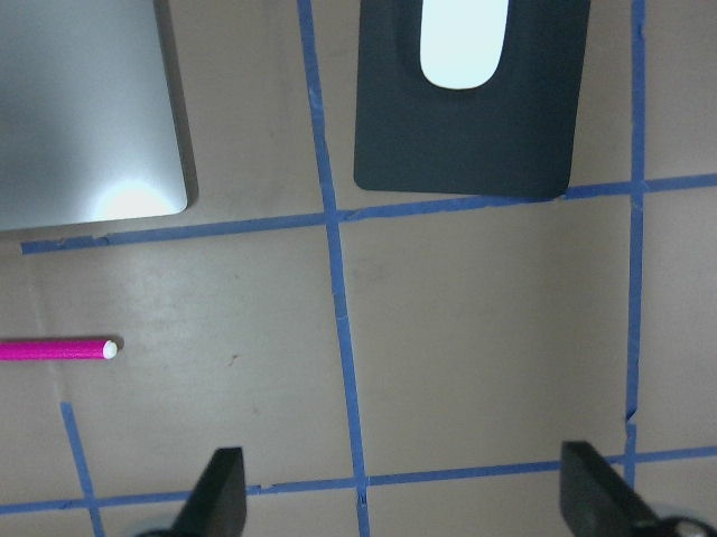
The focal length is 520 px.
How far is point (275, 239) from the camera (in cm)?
41.3
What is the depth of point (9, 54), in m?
0.37
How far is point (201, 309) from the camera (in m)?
0.43
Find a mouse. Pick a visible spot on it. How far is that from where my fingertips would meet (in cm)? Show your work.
Where the fingertips would meet: pixel (400, 459), depth ~ 16.0 cm
Mouse: pixel (462, 30), depth ~ 37.6 cm
Forward = object depth - fingertip depth = 37.6 - 16.0 = 21.6 cm
Right of the fingertips ~ 5.9 cm
Down from the fingertips ~ -23.0 cm
Total distance = sqrt(forward**2 + right**2 + down**2) = sqrt(21.6**2 + 5.9**2 + (-23.0)**2) = 32.1 cm
